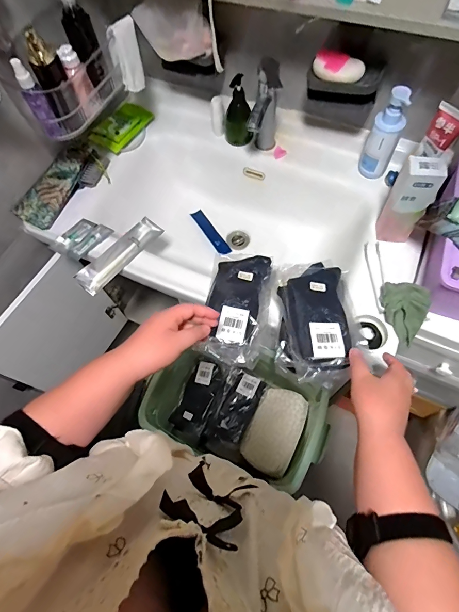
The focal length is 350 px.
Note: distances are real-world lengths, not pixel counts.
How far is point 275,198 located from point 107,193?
1.357 feet

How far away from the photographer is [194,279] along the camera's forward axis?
83.9cm

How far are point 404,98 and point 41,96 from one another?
0.633 metres

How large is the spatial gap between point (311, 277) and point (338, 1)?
1.396 ft

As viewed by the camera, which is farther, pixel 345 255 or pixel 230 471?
pixel 345 255

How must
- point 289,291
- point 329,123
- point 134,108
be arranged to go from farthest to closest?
1. point 134,108
2. point 329,123
3. point 289,291

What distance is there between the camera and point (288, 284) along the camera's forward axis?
58.5 centimetres

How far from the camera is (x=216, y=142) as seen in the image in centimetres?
85.9

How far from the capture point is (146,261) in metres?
0.776

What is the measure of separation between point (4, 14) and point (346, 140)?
69.1 centimetres

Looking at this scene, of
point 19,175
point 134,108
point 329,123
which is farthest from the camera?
point 134,108

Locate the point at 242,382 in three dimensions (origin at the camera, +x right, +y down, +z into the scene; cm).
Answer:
(3.2, 19.3, 87.4)

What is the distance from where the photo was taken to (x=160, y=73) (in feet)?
2.768

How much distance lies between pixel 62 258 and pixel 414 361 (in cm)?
83.3

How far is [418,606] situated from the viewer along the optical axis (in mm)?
265

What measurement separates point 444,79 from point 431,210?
1.226ft

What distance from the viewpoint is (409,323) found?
0.595 m

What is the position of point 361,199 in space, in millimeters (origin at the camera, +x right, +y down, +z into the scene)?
(308, -246, 806)

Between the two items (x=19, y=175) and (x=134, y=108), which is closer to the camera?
(x=19, y=175)

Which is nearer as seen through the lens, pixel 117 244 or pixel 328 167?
pixel 117 244

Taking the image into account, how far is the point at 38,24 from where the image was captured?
0.622m

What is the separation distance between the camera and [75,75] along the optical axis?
1.957ft

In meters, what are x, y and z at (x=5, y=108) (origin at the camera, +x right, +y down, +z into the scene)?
(-0.401, -0.353, 0.621)
